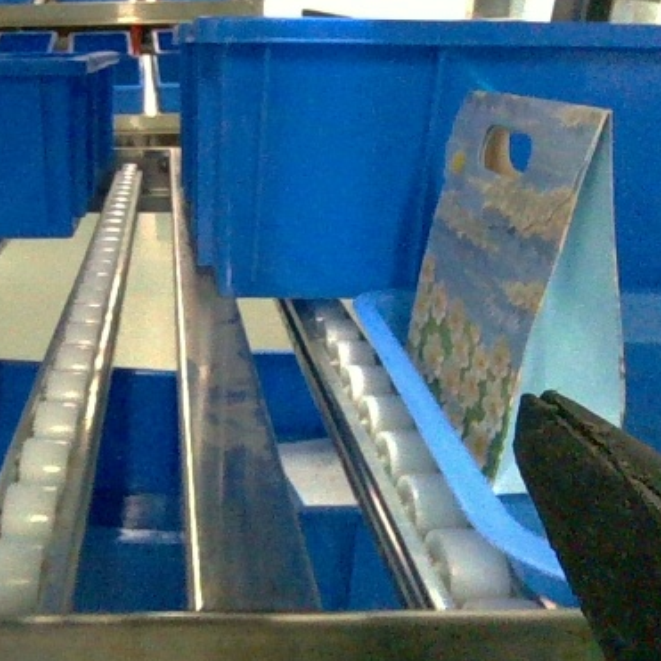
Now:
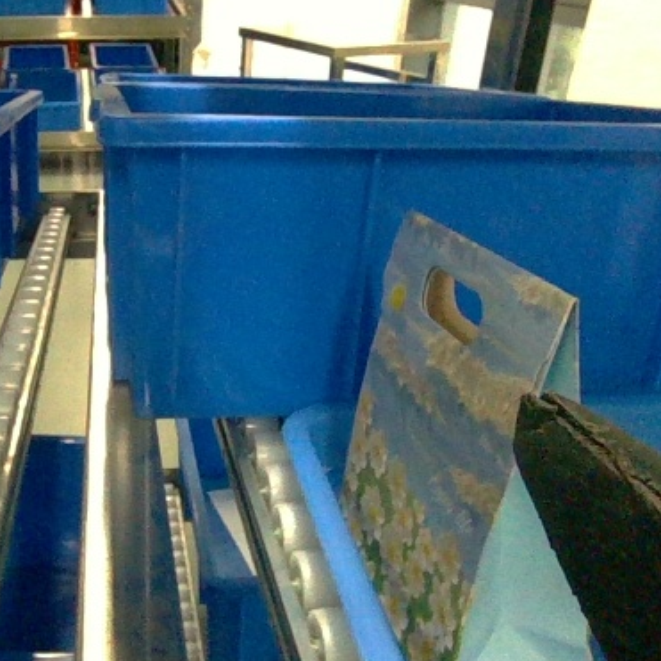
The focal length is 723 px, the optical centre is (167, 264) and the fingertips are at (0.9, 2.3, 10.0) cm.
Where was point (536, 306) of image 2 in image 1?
[576, 127]
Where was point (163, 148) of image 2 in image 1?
[249, 44]
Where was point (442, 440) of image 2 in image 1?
[496, 266]
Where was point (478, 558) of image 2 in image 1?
[524, 345]
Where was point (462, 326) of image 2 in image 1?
[514, 172]
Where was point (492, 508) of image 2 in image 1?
[537, 300]
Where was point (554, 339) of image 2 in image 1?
[591, 146]
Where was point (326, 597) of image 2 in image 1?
[392, 424]
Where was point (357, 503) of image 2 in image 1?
[419, 354]
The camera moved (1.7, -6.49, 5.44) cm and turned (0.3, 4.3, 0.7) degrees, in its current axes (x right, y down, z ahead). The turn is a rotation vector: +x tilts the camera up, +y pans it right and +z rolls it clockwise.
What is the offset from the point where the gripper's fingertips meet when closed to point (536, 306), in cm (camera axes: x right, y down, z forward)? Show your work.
In image 1: (576, 127)
Lens distortion: small
Corrected for the turn = (576, 127) rotated by (-0.3, -4.3, -0.7) degrees = (505, 132)
Disparity in y = 132 - 306 = -174 px
Pixels from centre = 132 - 264 = -132 px
Depth = (focal length × move down - pixels from centre × move ahead) / disparity = (723 × (-6.49) - (-132) × 5.44) / (-174) = (-4692.27 - (-718.08)) / (-174) = -3974.19 / (-174) = 22.8 cm
Right of the camera = (x - centre x) × depth / focal length = (536 - 167) × 22.8 / 723 = 11.6 cm
Down from the camera = (y - centre y) × depth / focal length = (306 - 264) × 22.8 / 723 = 1.3 cm
Offset = (right, down, depth) - fingertips = (11.6, 1.3, 22.8) - (0.9, 2.3, 10.0) = (10.7, -1.0, 12.8) cm
Is that point where the fingertips would close? no
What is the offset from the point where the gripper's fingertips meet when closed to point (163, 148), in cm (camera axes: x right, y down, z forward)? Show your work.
In image 1: (249, 44)
Lens distortion: small
Corrected for the turn = (249, 44) rotated by (-0.3, -4.3, -0.7) degrees = (192, 49)
Disparity in y = 49 - 148 = -99 px
Pixels from centre = 49 - 264 = -215 px
Depth = (focal length × move down - pixels from centre × move ahead) / disparity = (723 × (-6.49) - (-215) × 5.44) / (-99) = (-4692.27 - (-1169.6)) / (-99) = -3522.67 / (-99) = 35.6 cm
Right of the camera = (x - centre x) × depth / focal length = (163 - 167) × 35.6 / 723 = -0.2 cm
Down from the camera = (y - centre y) × depth / focal length = (148 - 264) × 35.6 / 723 = -5.7 cm
Offset = (right, down, depth) - fingertips = (-0.2, -5.7, 35.6) - (0.9, 2.3, 10.0) = (-1.1, -8.0, 25.6) cm
Is that point where the fingertips would close? no
